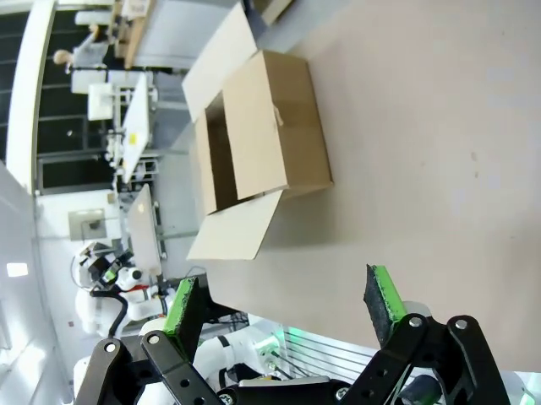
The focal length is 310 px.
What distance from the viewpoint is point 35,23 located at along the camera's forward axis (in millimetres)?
3393

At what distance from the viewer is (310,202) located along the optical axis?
0.59 m

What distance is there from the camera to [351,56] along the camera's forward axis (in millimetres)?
452

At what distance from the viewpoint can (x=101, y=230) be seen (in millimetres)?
4700

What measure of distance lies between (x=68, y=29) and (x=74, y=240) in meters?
3.75

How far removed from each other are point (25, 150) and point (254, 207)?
506.2 cm

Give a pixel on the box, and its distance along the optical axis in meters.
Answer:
[270,143], 0.487 meters

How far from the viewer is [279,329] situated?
3.028 ft

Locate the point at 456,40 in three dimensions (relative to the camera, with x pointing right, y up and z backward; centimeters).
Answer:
(24.8, 22.2, -30.2)

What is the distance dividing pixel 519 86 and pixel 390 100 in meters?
0.20

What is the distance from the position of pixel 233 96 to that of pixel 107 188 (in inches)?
193.26

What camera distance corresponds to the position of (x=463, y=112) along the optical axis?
31.9cm

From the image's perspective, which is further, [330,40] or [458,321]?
[330,40]

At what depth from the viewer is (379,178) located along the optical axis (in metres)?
0.45

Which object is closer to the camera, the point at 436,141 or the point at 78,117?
the point at 436,141

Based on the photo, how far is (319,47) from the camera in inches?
19.85

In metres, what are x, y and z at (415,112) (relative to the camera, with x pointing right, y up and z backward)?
(0.208, 0.138, -0.379)

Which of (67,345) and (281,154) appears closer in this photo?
(281,154)
